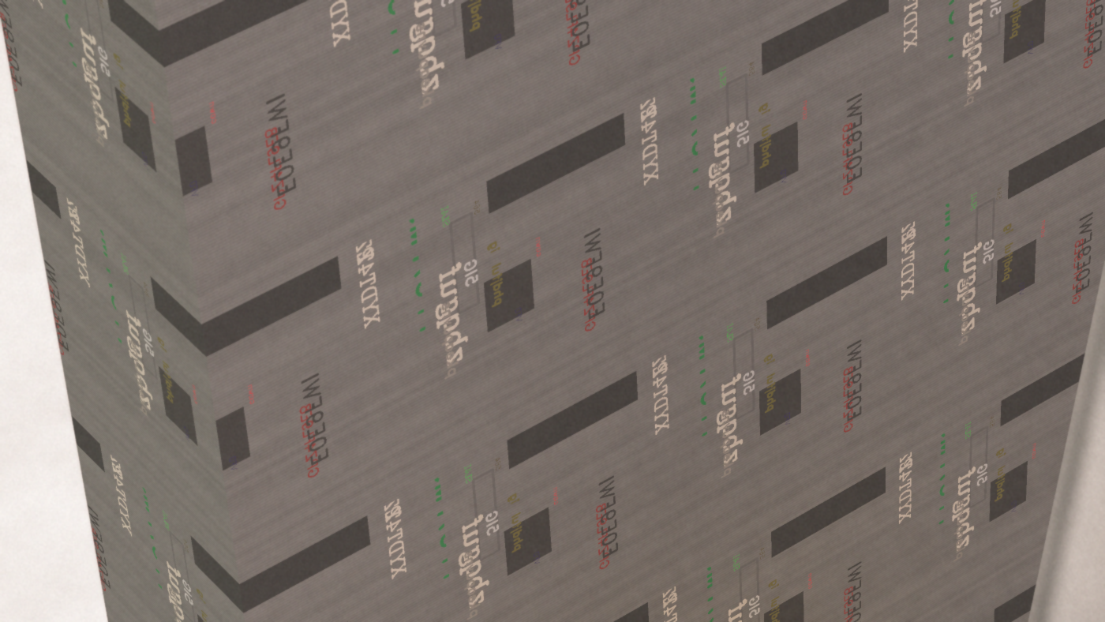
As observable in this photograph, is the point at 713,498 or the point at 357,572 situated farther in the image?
the point at 713,498

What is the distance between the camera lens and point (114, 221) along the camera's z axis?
65.0cm

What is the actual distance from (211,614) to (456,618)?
4.9 cm

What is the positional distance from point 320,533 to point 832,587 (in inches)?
5.68

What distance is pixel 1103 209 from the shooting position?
777 mm

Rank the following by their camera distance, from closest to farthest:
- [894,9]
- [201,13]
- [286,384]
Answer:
1. [201,13]
2. [286,384]
3. [894,9]

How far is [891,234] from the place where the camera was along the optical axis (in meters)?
0.738

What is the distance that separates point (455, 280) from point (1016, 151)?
0.135m

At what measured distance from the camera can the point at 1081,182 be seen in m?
0.768

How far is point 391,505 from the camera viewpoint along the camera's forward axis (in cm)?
69.0

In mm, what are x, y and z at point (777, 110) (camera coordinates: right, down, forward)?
(40, -36, 699)

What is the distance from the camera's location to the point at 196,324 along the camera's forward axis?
2.096ft

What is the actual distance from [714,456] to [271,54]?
161 millimetres

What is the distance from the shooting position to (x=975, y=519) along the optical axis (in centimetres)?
80.7

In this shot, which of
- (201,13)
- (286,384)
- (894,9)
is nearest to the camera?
(201,13)

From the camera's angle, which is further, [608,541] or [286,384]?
[608,541]

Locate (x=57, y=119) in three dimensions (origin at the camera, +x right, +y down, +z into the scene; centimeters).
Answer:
(-8.3, -3.2, 65.1)

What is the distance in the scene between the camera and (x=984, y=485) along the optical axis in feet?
2.631

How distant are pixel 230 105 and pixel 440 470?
10.3 cm

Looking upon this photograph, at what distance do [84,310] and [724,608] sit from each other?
0.156 meters

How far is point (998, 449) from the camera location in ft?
2.619

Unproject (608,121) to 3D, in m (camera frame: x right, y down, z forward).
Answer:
(0.010, -0.033, 0.673)

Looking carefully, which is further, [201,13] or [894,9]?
[894,9]
